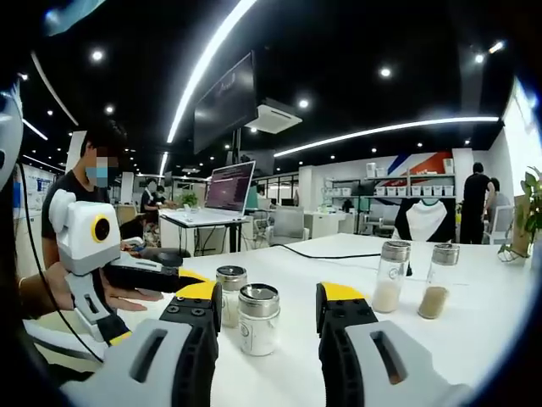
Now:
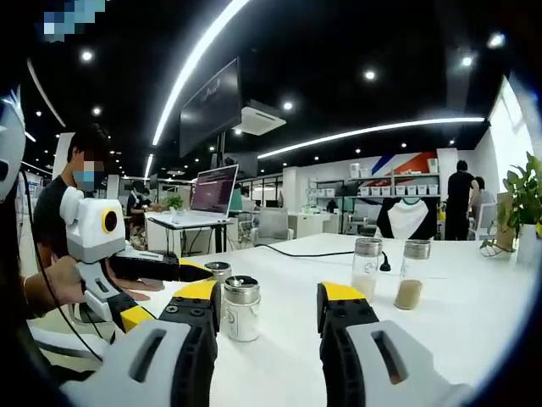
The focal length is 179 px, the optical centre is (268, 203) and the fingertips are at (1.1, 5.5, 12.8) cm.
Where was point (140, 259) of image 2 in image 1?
[136, 269]
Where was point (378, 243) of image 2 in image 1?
[406, 248]
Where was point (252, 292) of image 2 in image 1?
[271, 304]
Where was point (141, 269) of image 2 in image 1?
[137, 279]
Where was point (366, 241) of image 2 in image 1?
[394, 245]
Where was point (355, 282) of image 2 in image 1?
[379, 289]
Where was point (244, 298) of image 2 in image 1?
[261, 311]
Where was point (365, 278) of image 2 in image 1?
[390, 284]
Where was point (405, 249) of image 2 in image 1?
[433, 254]
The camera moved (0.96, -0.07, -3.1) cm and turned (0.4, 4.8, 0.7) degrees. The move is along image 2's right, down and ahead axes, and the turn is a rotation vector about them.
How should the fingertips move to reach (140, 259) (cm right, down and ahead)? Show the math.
Same point in image 1: (136, 269)
Lens distortion: too large to triangulate
Estimated depth ≈ 17.2 cm
Right of the camera ≈ -15.9 cm
Down from the camera ≈ 7.0 cm
Offset = (right, down, depth) - fingertips = (-15.9, 7.0, 17.2) - (1.1, 5.5, 12.8) = (-17.0, 1.5, 4.4) cm
Between the fingers? no
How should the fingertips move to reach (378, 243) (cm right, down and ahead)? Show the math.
Same point in image 1: (406, 248)
Lens distortion: too large to triangulate
Estimated depth ≈ 26.6 cm
Right of the camera ≈ 19.2 cm
Down from the camera ≈ 7.0 cm
Offset = (right, down, depth) - fingertips = (19.2, 7.0, 26.6) - (1.1, 5.5, 12.8) = (18.1, 1.5, 13.8) cm
Between the fingers? no
